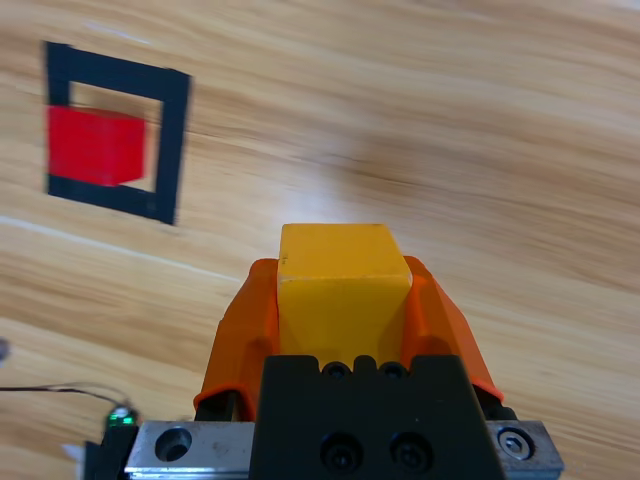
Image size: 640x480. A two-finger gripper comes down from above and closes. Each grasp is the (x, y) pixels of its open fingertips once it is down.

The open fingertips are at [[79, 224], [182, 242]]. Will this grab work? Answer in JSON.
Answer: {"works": false, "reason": "misses"}

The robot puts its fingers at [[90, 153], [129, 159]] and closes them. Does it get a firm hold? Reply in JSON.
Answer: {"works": false, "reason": "too_narrow"}

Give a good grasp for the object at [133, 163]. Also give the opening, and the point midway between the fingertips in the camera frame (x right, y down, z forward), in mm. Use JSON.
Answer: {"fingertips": [[84, 78], [139, 203]], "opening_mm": 83, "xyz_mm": [-136, -69, 255]}

